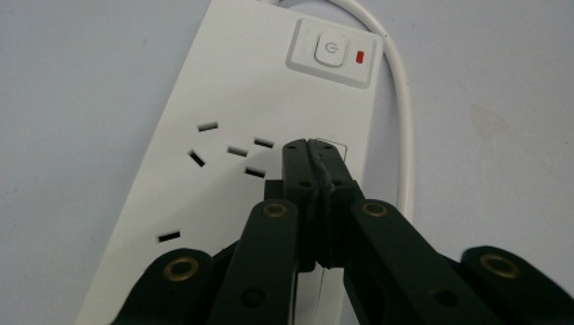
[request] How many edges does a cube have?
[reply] A cube has twelve edges.
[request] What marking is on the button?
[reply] It has a power symbol, a broken circle with a short line at the top.
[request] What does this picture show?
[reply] A dark gripper with its fingers together is held over a white power strip lying on a pale surface.
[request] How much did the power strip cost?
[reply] The photo can't tell me that.
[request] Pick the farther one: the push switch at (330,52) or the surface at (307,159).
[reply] the push switch at (330,52)
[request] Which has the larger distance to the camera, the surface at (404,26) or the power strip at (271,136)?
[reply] the surface at (404,26)
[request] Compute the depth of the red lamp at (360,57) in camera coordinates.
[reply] about 13.4 centimeters
